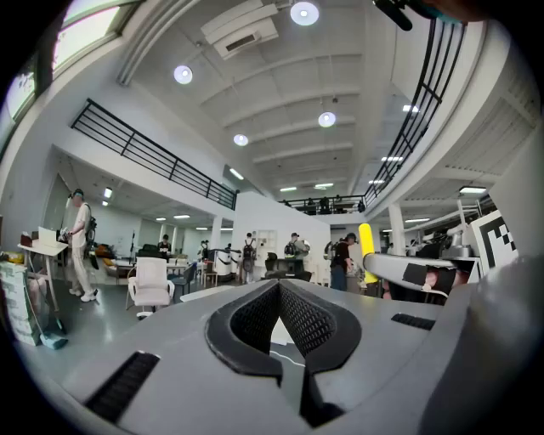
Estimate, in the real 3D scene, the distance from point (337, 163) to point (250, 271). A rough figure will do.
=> 7.4 meters
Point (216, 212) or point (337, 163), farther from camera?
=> Point (337, 163)
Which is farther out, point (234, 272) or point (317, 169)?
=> Point (317, 169)
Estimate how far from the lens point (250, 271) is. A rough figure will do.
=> 3.9 meters
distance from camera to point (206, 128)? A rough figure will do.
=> 4.2 meters
